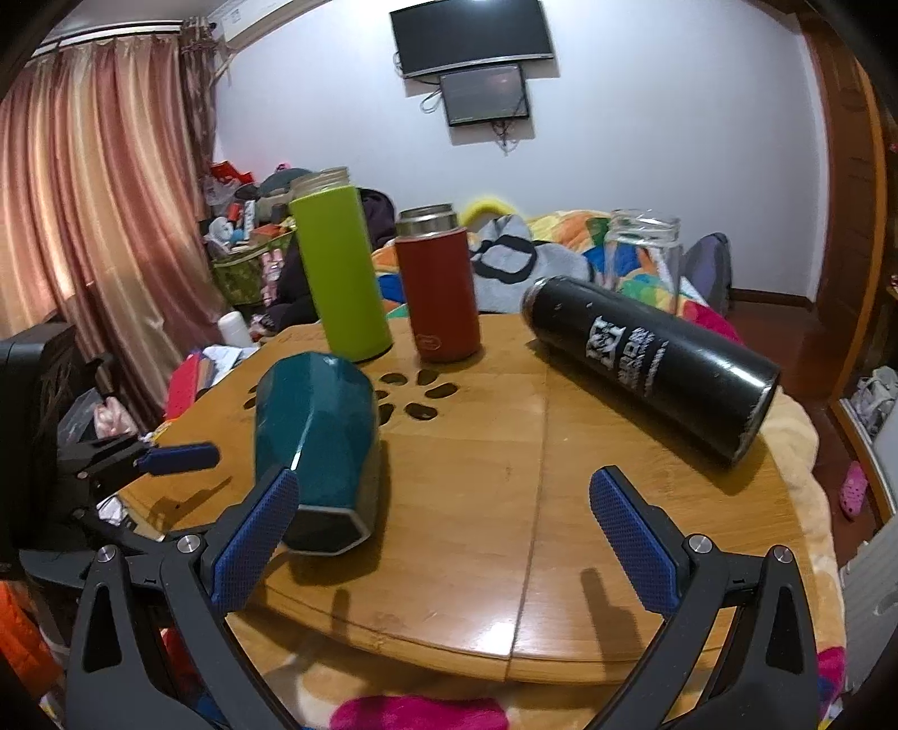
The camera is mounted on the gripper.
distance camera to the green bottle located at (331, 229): 265 mm
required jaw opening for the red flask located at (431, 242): 55 mm
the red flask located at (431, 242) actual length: 127 mm
